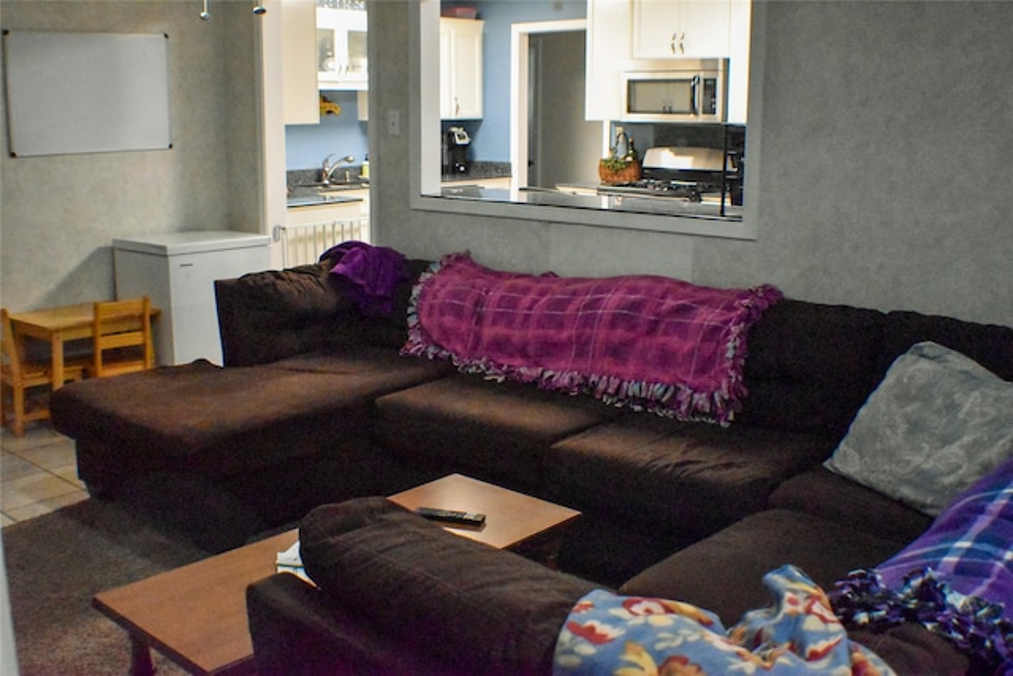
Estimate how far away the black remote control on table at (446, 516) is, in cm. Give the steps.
Endpoints: (416, 512), (485, 521)
Physical size ≈ 17.5 cm
Size in pixels = √((485 - 416)² + (521 - 512)²) = 70 px
Focal length ≈ 1100 px
Depth = focal length · physical size / size in pixels = 1100 · 17.5 / 70 = 275.0 cm
